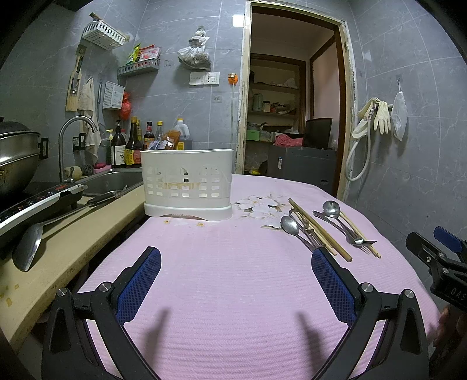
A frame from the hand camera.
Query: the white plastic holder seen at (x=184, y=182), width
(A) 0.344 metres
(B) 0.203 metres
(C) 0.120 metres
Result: C
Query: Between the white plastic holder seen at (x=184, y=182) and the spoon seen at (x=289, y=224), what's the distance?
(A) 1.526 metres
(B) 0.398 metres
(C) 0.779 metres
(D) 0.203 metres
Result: D
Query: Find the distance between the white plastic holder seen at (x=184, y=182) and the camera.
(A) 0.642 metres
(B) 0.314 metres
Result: B
